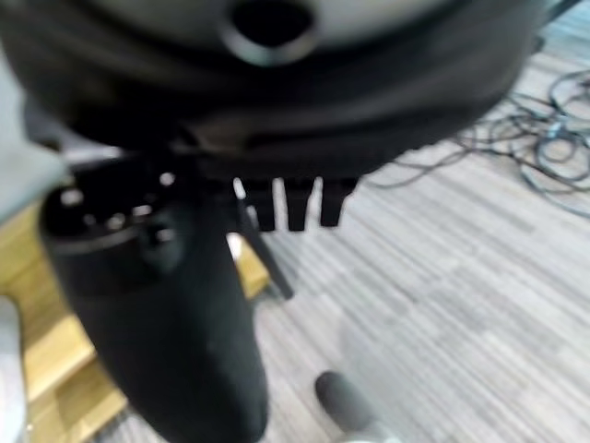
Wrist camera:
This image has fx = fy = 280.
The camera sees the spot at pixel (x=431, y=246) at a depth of sixty centimetres.
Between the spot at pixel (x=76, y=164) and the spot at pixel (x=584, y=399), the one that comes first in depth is the spot at pixel (x=76, y=164).
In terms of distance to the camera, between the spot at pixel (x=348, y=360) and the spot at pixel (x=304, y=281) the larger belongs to the spot at pixel (x=304, y=281).
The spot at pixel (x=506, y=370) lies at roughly forty-seven centimetres from the camera.
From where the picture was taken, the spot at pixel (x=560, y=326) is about forty-eight centimetres away.
